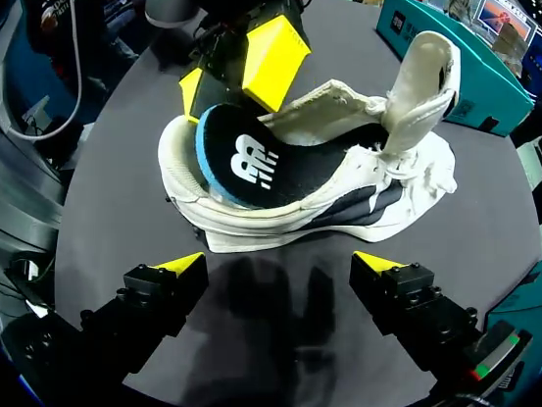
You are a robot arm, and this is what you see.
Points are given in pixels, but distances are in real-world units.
- dist the point at 451,127 to the point at 356,53: 235 millimeters
- camera range to the point at 328,187: 102 millimeters
- depth at the point at 444,130: 238 millimeters
- d(the point at 328,187, the point at 444,130): 308 millimeters
- more distant of the point at 356,53 / the point at 435,211: the point at 356,53
- viewer distance to the point at 451,127: 240 millimeters
